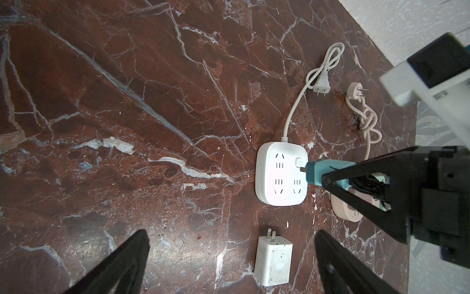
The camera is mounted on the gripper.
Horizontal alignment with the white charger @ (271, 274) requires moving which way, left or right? Right
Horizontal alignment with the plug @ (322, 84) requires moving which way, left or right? Right
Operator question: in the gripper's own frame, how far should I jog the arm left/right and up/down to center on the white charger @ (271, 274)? 6 centimeters right, 19 centimeters down
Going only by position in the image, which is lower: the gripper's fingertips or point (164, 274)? Point (164, 274)
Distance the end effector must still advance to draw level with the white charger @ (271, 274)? Approx. 8 centimeters
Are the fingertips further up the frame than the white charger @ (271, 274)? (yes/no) Yes
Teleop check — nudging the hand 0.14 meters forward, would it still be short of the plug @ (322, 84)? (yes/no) Yes
